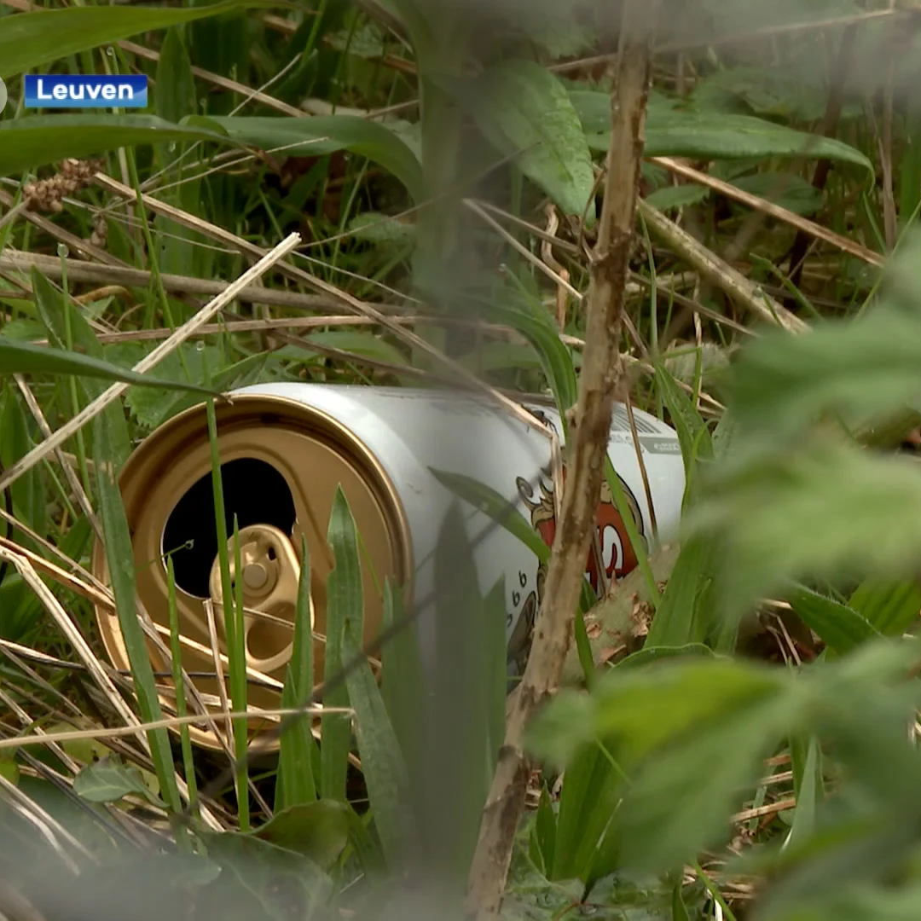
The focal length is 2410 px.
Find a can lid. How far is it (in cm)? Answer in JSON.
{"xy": [268, 524], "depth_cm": 44.4}
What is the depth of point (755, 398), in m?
0.217
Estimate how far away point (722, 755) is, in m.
0.215
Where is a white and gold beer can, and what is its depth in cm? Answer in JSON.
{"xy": [385, 512], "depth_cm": 42.5}
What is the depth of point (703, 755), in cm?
21.6
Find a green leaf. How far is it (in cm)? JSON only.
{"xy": [367, 695], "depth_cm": 37.3}
